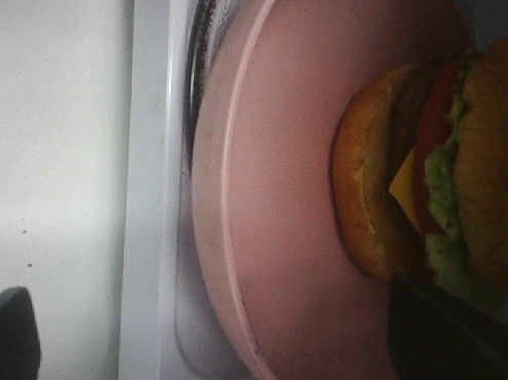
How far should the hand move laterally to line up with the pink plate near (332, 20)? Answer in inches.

right: 2.2 in

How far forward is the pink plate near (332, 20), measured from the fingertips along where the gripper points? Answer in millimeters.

about 132 mm

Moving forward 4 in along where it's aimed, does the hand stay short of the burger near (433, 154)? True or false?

false

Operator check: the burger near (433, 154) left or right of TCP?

right

